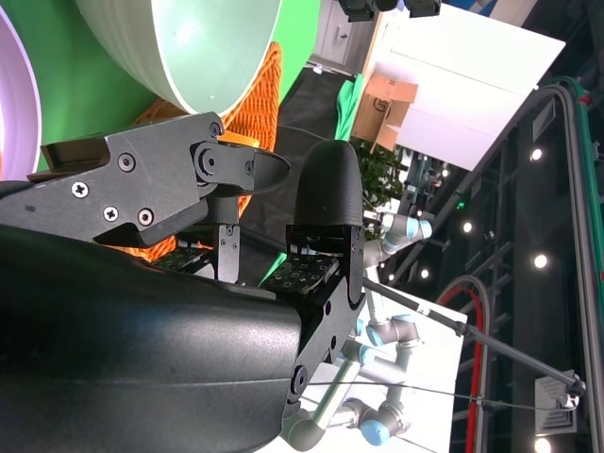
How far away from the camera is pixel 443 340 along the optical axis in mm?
2190

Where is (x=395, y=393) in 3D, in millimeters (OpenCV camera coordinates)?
(404, 756, 1645)

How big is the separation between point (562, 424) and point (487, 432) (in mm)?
947

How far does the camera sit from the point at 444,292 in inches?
182.95

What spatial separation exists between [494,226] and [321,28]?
3.442 meters

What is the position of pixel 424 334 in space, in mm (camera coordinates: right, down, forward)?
(697, 645, 2164)

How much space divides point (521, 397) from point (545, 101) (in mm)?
3319

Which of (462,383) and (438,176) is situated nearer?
(462,383)

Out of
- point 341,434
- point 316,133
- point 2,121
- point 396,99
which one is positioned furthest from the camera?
point 396,99

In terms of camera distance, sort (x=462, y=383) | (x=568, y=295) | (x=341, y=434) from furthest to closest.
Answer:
1. (x=462, y=383)
2. (x=568, y=295)
3. (x=341, y=434)

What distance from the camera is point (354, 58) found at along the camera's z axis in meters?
2.202

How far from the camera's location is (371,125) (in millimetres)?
2538

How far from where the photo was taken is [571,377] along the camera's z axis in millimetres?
976

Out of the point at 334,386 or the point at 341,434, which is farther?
the point at 341,434

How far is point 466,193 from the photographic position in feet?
17.316

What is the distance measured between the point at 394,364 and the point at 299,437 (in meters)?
0.585

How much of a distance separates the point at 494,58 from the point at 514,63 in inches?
4.79

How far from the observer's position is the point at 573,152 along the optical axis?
11.195 feet

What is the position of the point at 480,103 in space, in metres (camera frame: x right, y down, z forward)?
(1.186, -0.833, 2.472)

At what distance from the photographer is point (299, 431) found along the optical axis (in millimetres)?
1385

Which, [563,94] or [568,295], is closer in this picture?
[568,295]

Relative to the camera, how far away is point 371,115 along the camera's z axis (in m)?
2.490

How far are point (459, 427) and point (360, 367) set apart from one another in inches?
117.90
